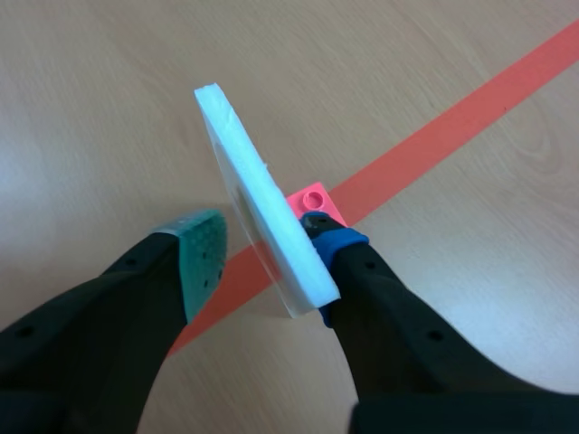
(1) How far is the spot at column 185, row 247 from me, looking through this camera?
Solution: 4.1 inches
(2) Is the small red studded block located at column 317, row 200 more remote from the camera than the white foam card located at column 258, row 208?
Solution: yes
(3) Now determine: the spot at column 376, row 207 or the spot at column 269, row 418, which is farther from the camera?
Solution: the spot at column 376, row 207
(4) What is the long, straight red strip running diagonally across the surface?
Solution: A strip of red tape
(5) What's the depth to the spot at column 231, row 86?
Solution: 7.3 inches
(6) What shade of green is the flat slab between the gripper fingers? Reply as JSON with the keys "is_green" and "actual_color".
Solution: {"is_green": false, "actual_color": "white"}
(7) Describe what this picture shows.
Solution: Two dark gripper fingers are on either side of a flat white slab, with a small pinkish-red studded block partly hidden behind it, above a wood-grain surface with a diagonal red strip.
